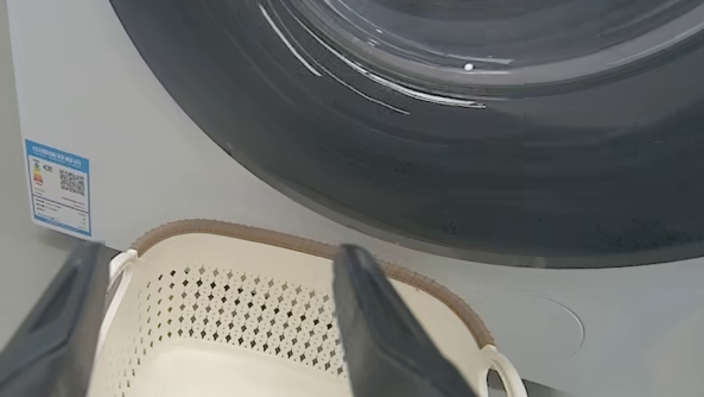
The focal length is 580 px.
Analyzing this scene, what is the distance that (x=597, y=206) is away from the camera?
0.396 metres

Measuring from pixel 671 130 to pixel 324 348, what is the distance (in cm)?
31.6

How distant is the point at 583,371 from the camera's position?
0.577m

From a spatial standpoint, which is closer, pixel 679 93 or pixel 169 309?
pixel 679 93

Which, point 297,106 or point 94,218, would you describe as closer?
point 297,106

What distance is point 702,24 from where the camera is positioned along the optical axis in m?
0.355

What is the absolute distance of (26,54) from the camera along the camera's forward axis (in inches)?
16.18

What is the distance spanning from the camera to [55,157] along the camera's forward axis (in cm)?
48.0

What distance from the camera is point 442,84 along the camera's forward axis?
391 millimetres

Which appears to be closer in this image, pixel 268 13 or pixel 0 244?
pixel 268 13

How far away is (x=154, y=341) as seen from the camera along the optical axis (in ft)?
1.640

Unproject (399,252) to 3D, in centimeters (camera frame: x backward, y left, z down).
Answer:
(-50.1, -3.6, 4.5)

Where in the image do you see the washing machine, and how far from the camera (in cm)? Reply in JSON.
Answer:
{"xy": [54, 60], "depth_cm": 41.3}

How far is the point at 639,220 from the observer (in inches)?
15.57

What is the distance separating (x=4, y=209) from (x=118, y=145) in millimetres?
220

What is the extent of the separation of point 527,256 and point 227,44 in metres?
0.240

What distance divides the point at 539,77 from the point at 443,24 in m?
0.070

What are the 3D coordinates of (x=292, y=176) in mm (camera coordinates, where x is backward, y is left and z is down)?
(-419, 43, -15)
